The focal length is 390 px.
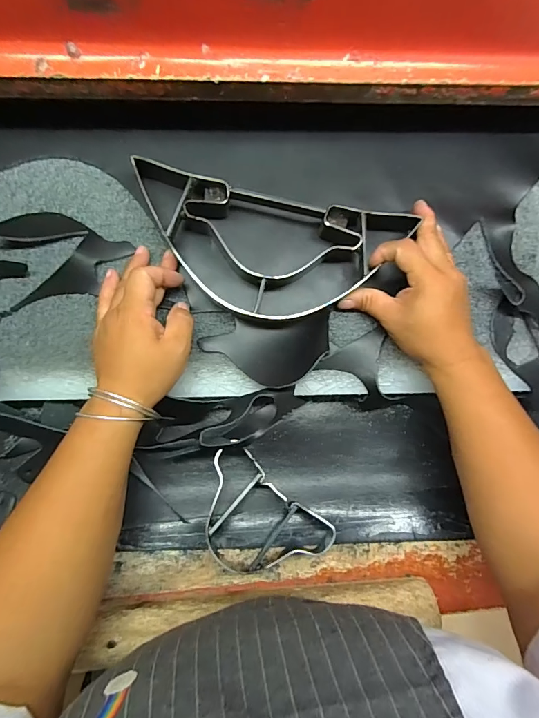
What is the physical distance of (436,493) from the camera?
1.323ft

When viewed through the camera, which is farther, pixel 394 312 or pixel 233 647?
pixel 394 312

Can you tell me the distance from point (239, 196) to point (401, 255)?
158mm

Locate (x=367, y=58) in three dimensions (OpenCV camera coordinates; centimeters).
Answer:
(8.4, -25.8, 33.4)

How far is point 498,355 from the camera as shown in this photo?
1.301 feet

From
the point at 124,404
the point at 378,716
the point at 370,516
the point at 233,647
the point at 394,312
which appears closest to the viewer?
the point at 378,716

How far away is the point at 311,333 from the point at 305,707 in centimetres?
27.2

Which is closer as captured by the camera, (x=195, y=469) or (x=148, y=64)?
(x=148, y=64)

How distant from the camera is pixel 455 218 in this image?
1.320ft

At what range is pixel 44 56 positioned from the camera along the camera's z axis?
317mm

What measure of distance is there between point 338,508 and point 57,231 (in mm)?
387

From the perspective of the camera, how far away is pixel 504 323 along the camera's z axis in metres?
0.400

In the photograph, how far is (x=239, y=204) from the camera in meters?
0.391

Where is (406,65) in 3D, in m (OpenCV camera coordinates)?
(0.120, -0.256, 0.339)

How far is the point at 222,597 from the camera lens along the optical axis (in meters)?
0.367

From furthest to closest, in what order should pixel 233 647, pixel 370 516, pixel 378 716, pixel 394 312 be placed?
pixel 370 516, pixel 394 312, pixel 233 647, pixel 378 716

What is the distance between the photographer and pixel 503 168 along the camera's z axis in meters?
0.414

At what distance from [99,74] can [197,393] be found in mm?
283

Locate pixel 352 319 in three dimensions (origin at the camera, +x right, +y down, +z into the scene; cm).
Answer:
(8.4, -4.0, 39.1)

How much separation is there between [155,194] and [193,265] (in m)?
0.077

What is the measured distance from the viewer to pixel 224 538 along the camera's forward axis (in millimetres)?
376

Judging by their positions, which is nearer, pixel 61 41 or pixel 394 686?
pixel 394 686

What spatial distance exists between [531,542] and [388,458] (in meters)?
0.141
